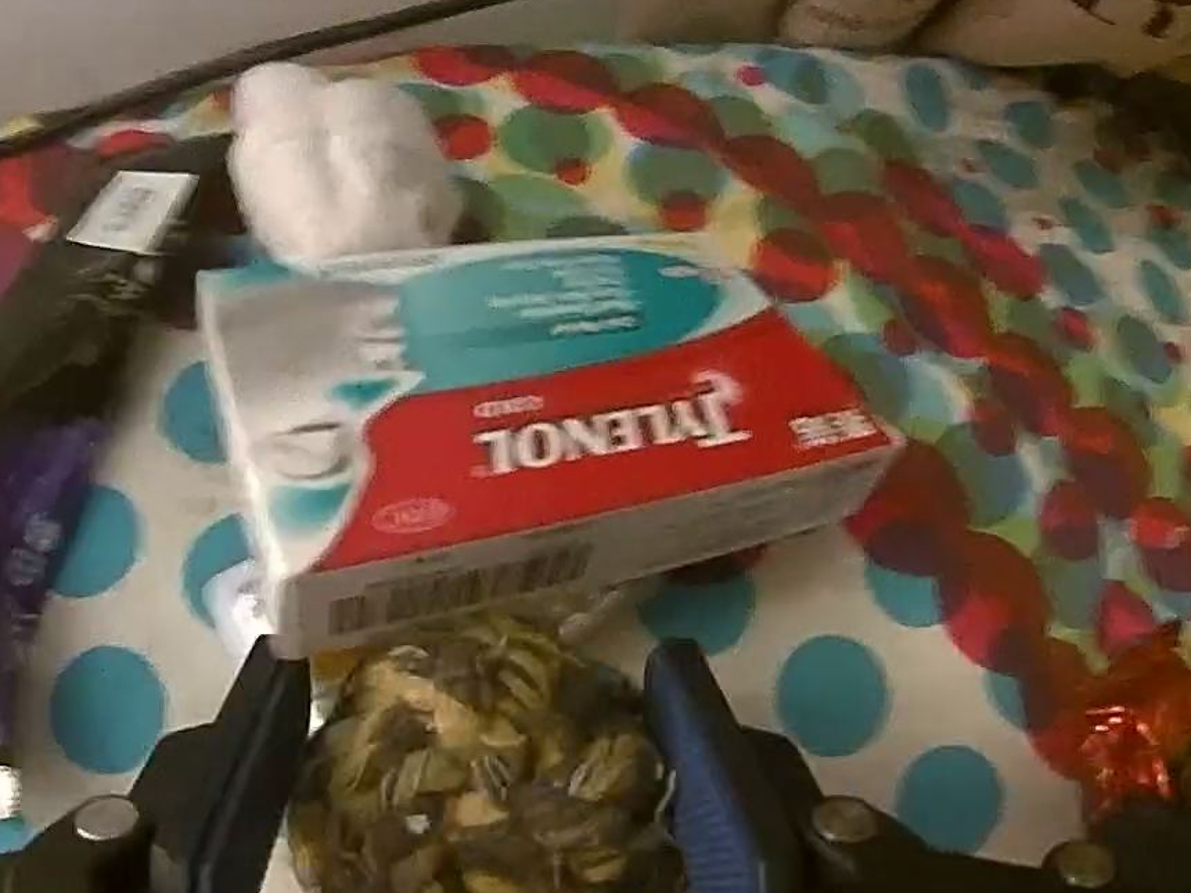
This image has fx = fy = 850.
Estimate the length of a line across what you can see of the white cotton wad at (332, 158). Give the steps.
Actual size ≈ 4.4 cm
Edge pixels: (232, 176), (438, 141)
Size in the image = √((438 - 232)² + (176 - 141)²) = 209 px
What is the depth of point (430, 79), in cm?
22.1
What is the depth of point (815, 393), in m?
0.138
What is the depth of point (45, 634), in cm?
14.7
